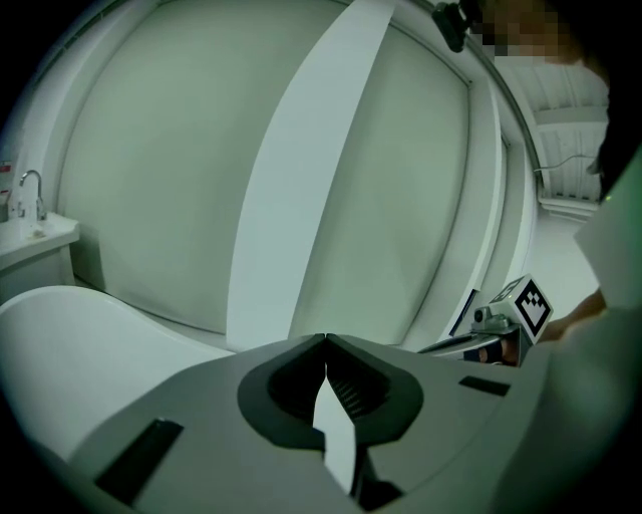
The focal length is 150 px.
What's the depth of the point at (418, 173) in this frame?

around 59.8 cm

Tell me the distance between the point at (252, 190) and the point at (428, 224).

around 80.5 cm

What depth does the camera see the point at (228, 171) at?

around 42.8 cm

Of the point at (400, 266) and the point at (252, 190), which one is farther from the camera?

the point at (400, 266)

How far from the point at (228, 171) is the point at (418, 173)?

around 80.5 cm

